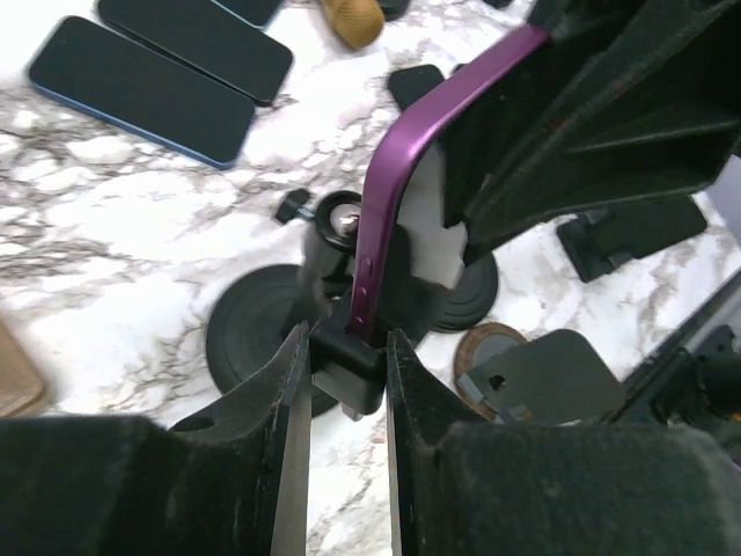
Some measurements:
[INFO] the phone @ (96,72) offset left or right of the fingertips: 19.4 centimeters left
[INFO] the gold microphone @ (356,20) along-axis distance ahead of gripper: 37.4 centimeters
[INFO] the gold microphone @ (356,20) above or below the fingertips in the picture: above
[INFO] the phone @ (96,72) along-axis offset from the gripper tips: 24.4 centimeters
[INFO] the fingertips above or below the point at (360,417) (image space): above
